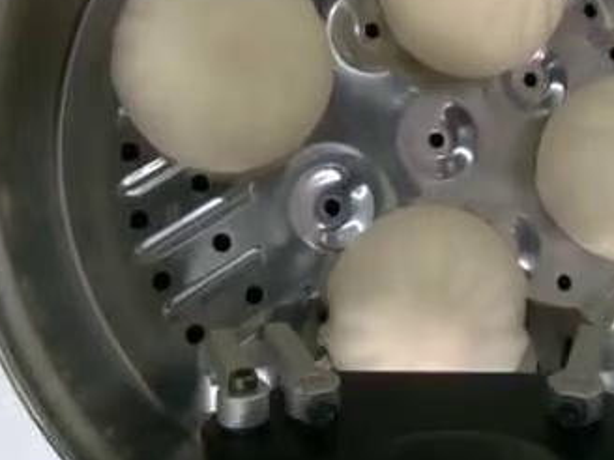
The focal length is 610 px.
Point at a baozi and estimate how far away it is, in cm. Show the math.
Position in the image: (221, 60)
Edges: (117, 93), (325, 31)
Size in pixels = sqrt((325 - 117)^2 + (93 - 31)^2) = 217 px
Physical size ≈ 7.0 cm
Depth = focal length * physical size / size in pixels = 610 * 7.0 / 217 = 19.7 cm
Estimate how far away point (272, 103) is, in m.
0.19
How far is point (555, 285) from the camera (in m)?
0.25
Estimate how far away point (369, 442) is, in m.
0.14
